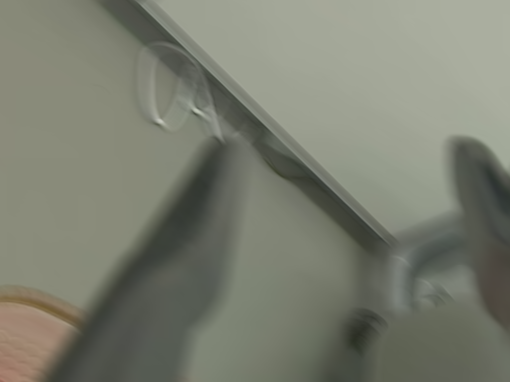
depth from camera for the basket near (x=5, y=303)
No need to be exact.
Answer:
About 42 cm.
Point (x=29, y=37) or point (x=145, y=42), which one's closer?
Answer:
Should be point (x=29, y=37).
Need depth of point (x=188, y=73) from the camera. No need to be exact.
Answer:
It's roughly 88 cm from the lens.
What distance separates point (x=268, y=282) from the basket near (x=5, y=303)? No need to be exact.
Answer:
It's about 46 cm.
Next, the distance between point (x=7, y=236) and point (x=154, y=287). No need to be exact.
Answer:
Just about 57 cm.
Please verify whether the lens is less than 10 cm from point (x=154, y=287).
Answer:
Yes.
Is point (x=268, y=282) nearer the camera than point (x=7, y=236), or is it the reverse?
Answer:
It's point (x=7, y=236).
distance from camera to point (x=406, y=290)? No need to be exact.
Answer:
Around 99 cm.
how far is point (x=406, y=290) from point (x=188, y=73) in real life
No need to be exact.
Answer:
~53 cm
